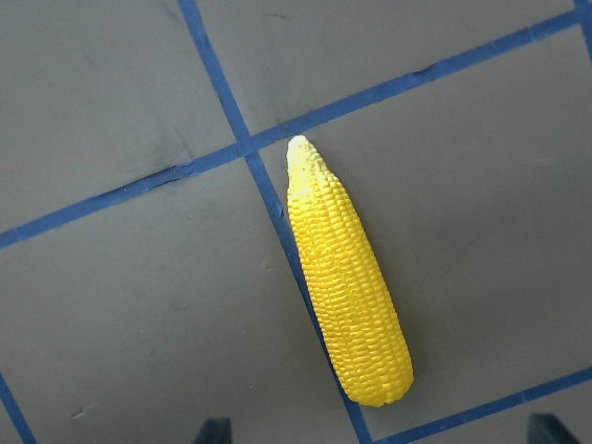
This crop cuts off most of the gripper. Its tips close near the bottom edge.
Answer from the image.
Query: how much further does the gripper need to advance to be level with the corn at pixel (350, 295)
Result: Roughly 14.4 centimetres.
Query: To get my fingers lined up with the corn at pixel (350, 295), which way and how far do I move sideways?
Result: Left by 0.5 centimetres.
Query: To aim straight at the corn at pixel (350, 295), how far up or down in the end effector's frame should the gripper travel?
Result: Up by 1.6 centimetres.
